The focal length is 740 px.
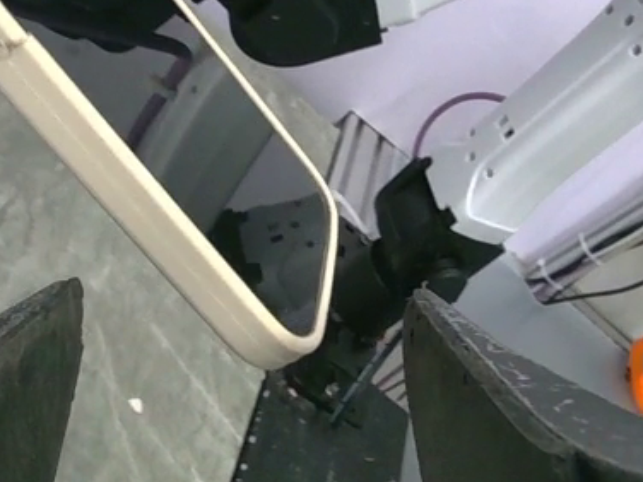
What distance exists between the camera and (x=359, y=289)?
555mm

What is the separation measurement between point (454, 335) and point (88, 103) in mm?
74

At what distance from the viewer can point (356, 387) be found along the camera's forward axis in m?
0.541

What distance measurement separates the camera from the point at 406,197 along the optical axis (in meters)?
0.515

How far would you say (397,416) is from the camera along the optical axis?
1.887ft

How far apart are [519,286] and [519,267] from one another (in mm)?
32

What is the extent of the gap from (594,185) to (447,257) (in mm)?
394

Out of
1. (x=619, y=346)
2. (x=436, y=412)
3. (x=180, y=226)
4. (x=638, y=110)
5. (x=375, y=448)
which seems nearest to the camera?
(x=436, y=412)

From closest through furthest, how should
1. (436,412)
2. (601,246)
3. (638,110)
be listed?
(436,412) → (638,110) → (601,246)

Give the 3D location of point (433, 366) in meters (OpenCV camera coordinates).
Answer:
(0.018, 0.020, 0.121)

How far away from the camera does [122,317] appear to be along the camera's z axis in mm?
455

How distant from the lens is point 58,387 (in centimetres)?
12.9

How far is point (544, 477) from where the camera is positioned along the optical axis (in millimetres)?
74

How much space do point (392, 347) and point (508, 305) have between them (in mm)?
258

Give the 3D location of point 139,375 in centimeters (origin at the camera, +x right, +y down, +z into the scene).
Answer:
(-10.9, 8.0, 43.9)

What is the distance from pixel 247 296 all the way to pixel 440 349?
4.7cm

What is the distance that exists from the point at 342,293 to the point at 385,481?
137 millimetres

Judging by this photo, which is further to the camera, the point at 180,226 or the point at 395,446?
the point at 395,446

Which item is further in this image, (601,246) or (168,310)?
(601,246)

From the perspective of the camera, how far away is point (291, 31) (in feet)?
1.006

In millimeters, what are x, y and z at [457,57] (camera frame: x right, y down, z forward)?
(137, -187, 755)

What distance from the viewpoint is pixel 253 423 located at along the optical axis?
1.574 ft
